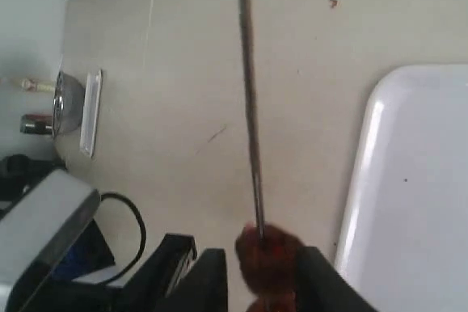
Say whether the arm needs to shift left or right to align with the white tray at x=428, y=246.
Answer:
right
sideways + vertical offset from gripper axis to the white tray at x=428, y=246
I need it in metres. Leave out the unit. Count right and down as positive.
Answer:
[0.109, 0.064]
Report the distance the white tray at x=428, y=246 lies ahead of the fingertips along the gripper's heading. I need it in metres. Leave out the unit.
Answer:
0.120
